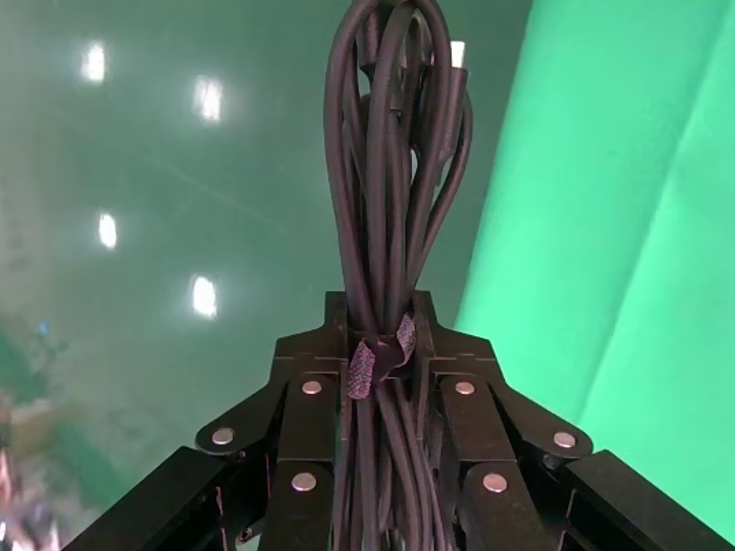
Q1. Tell which is farther away: the spot at column 238, row 11 or the spot at column 700, row 442.
A1. The spot at column 238, row 11 is more distant.

Q2. How far is the spot at column 571, row 122 from me, looking through this camera in centimetres? A rough figure will do.
A2. About 40 cm.

Q3. The spot at column 122, row 272 is how far from the camera in centimetres? A rough figure will do.
A3. It's 84 cm away.

Q4. Given the spot at column 704, row 330 and the spot at column 40, row 342, return the one closer to the camera.
A4. The nearer one is the spot at column 704, row 330.

Q5. Range to the spot at column 630, row 410 in centimetres? A rough figure will do.
A5. Around 42 cm.

Q6. how far is the spot at column 40, row 342 from the spot at column 238, row 11 in real life
I need it in centimetres. A rough figure will do.
A6. About 88 cm apart.

Q7. How far would I have to move to get from the spot at column 700, row 442 to the spot at column 122, row 272 in a straight line in centimetres? A rough figure will do.
A7. Around 73 cm, point to point.

Q8. Tell me how far it is between the spot at column 704, row 330 and the spot at column 630, row 410. I need it in centimetres. A rough figure will do.
A8. Around 8 cm.

